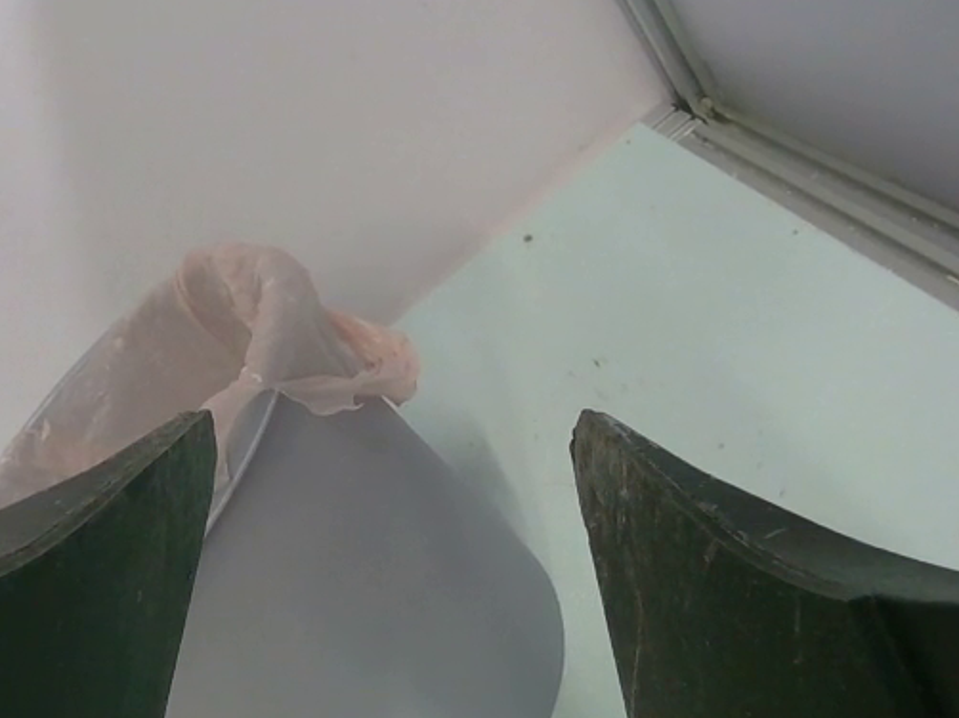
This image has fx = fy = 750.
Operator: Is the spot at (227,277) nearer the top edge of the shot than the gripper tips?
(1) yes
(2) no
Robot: 1
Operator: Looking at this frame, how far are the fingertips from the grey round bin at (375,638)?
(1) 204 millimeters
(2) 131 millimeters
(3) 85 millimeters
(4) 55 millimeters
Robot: 1
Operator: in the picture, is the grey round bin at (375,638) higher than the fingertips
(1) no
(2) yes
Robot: 1
